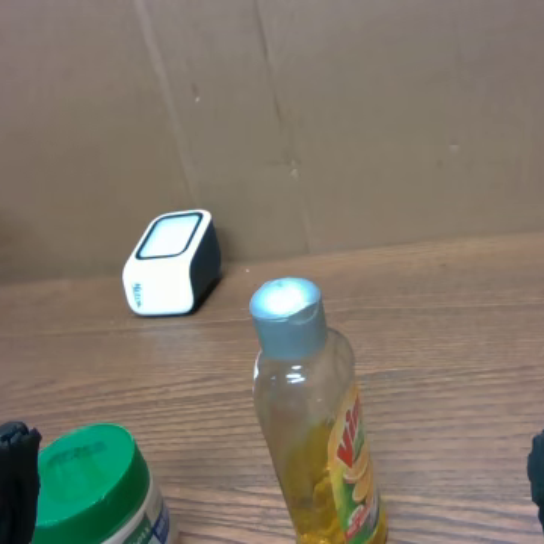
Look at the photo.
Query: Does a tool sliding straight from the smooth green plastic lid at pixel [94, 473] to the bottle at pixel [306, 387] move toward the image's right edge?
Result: yes
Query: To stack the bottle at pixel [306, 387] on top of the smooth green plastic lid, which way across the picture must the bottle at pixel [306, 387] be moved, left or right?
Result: left
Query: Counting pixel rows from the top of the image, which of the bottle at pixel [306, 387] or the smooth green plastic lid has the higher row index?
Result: the smooth green plastic lid
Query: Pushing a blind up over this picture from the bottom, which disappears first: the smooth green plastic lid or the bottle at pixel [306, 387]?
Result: the smooth green plastic lid
